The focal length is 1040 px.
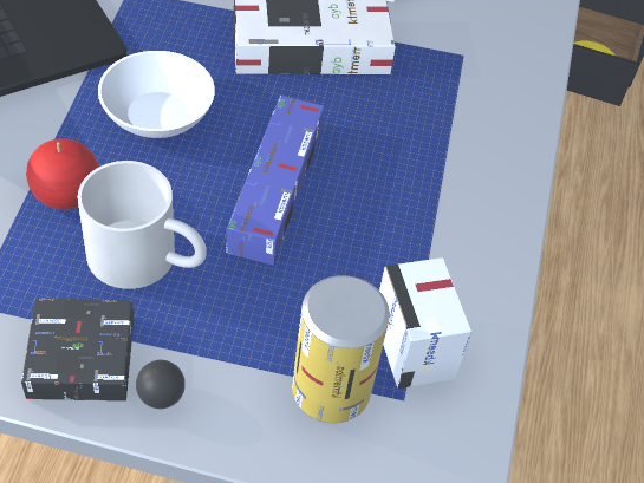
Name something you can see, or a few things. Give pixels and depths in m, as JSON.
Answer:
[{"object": "box", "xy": [423, 322], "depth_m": 0.829}, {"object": "can", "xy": [339, 347], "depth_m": 0.757}]

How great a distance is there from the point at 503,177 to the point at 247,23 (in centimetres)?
31.0

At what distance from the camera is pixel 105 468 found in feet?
5.291

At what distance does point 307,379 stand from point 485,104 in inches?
16.83

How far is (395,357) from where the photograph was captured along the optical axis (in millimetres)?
869

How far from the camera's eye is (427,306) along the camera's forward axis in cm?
84.0

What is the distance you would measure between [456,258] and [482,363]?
0.115 meters

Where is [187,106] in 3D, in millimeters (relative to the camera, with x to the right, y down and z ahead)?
(-136, -136, 1056)

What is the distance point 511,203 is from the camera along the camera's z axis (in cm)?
101.9

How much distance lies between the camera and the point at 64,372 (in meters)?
0.826

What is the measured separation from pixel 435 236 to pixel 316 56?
0.797ft

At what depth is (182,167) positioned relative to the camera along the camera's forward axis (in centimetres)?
101.1

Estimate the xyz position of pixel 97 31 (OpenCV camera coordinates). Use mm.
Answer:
(-238, -222, 1104)

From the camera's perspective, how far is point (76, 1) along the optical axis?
1131 mm

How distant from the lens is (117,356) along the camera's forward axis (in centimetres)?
84.0
